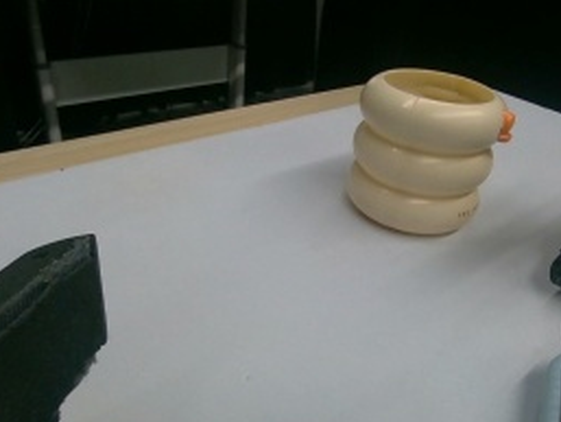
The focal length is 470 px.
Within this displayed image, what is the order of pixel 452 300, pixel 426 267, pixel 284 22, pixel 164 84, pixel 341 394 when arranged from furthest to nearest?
pixel 284 22, pixel 164 84, pixel 426 267, pixel 452 300, pixel 341 394

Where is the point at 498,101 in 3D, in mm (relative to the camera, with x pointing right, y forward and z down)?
(147, 314, -73)

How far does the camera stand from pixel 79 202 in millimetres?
344

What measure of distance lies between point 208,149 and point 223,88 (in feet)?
6.227

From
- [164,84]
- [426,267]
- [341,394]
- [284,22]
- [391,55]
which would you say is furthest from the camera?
[284,22]

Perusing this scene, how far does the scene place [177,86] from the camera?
1.824 meters

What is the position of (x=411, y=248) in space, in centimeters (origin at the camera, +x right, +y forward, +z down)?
(9.3, 33.2, 2.6)

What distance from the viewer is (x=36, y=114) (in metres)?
1.635

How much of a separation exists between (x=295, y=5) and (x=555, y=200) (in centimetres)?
221.5

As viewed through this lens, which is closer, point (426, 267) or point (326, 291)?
point (326, 291)

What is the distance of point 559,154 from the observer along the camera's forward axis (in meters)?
0.516

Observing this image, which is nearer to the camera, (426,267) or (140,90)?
(426,267)

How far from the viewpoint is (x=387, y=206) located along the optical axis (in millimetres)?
335

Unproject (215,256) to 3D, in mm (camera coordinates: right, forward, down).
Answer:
(-41, 302, 29)

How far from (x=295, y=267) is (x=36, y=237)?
168 mm

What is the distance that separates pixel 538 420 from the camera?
0.211m

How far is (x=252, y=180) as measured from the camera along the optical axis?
15.62 inches

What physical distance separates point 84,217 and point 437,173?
9.54 inches

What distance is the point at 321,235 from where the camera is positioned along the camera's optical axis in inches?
13.28

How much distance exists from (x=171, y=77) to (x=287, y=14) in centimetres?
87.8

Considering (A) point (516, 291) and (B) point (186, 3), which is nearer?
(A) point (516, 291)

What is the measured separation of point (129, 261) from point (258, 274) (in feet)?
0.261

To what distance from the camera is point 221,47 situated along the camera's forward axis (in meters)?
1.858
